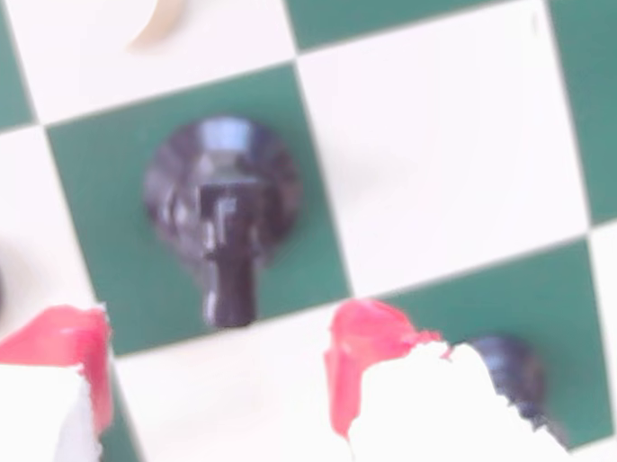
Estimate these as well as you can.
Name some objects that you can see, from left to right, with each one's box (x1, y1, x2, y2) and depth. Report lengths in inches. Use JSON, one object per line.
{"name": "black chess piece", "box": [143, 116, 302, 329], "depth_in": 4.8}
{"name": "black chess piece", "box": [468, 333, 559, 436], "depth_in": 6.2}

